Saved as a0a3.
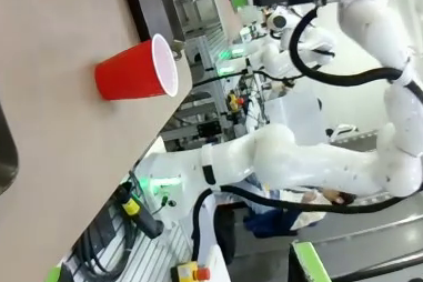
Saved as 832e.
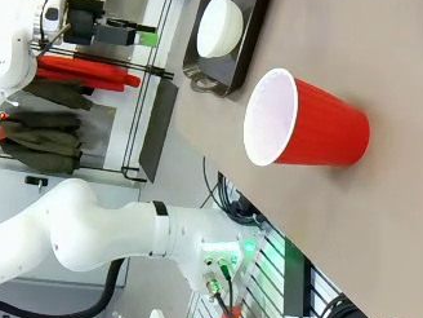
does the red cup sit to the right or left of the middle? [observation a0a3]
Left.
